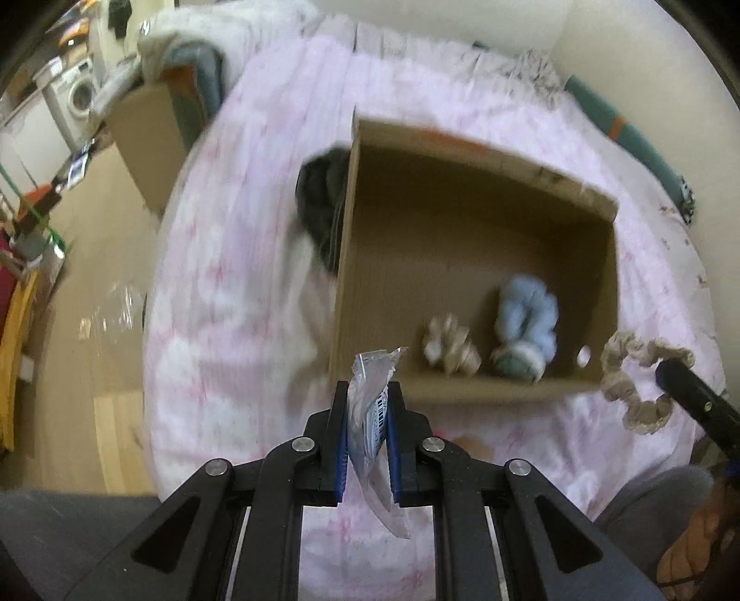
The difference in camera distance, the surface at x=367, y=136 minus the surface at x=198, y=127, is -0.165 metres.
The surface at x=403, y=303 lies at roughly 0.280 metres from the camera.
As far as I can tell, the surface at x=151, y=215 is 0.860 metres from the camera.
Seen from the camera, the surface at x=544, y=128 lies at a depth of 0.581 metres.
